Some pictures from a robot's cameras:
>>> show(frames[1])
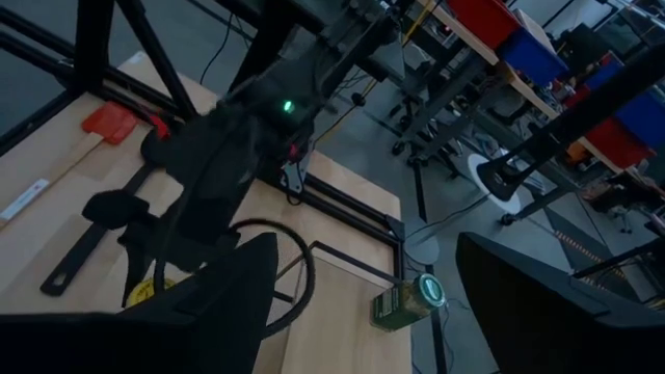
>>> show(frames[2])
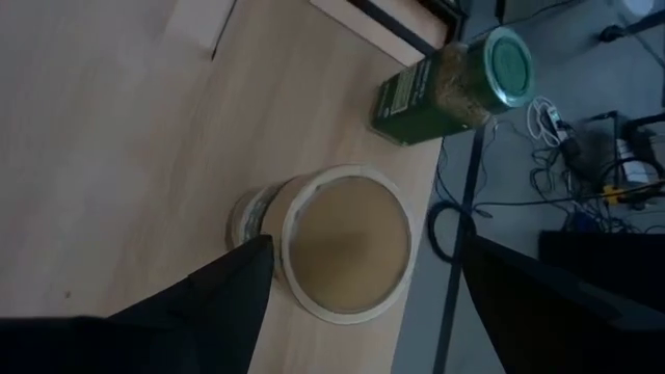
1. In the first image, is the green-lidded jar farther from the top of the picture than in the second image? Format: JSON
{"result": "yes"}
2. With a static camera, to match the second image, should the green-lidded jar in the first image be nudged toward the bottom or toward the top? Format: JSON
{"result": "toward the top"}
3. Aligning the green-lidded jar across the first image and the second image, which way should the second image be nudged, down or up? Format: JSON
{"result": "down"}
